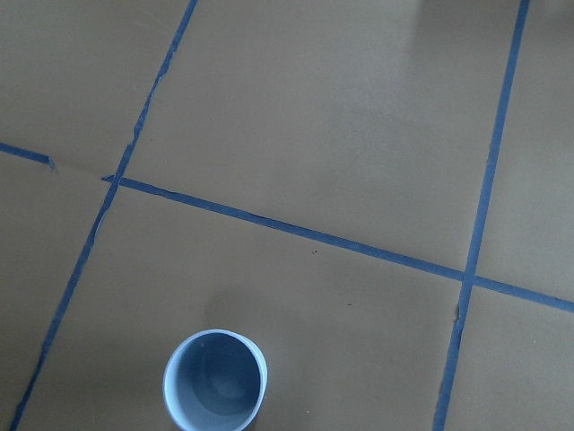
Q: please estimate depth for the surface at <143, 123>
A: ~490 mm
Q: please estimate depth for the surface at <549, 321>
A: ~408 mm
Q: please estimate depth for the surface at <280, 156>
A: ~469 mm
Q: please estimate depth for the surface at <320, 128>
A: ~475 mm
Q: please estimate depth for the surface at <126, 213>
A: ~463 mm
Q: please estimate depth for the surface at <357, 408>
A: ~399 mm
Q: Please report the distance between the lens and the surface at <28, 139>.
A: ~494 mm
